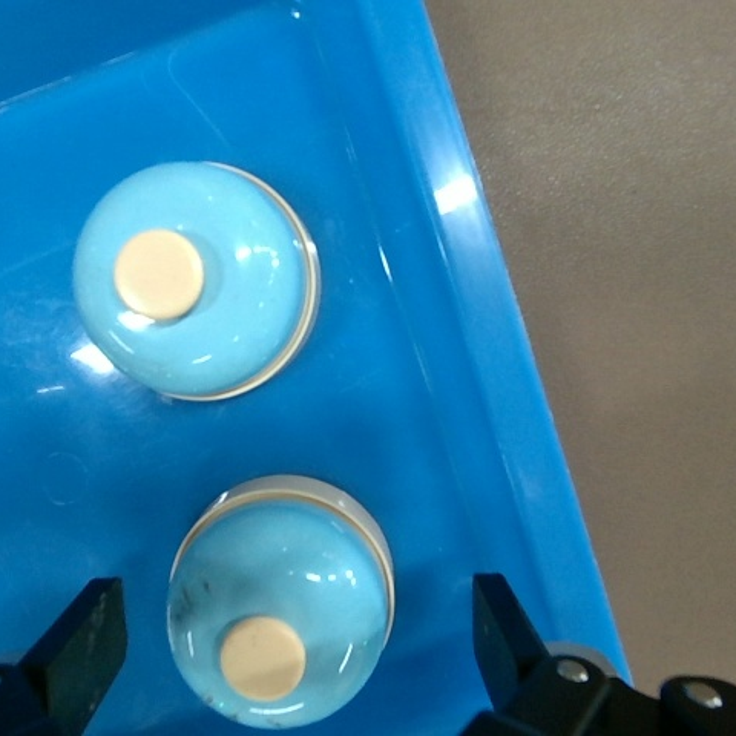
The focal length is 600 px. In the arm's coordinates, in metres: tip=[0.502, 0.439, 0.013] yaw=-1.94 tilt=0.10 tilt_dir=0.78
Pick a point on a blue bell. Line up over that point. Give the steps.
Blue bell: at (279, 600)
Going straight down, the gripper lands at: (298, 586)
Offset right in the picture ~ 0.000 m
Offset up in the picture ~ 0.009 m (measured parallel to the ground, though from here the point appears below the landing spot)
Picture right, in the arm's axes = (cos(yaw), sin(yaw)) = (cos(-1.94), sin(-1.94)) = (-0.361, -0.933)
Picture up, in the arm's axes = (-sin(yaw), cos(yaw)) = (0.933, -0.361)
Move = offset right * picture right + offset up * picture up = 0.000 * (-0.361, -0.933) + 0.009 * (0.933, -0.361) = (0.008, -0.003) m
New position = tip + move = (0.502, 0.439) + (0.008, -0.003) = (0.510, 0.436) m
Distance to move = sqrt(0.008**2 + (-0.003)**2) = 0.009 m
Lined up already (within 0.02 m)? 0.009 < 0.02, so yes
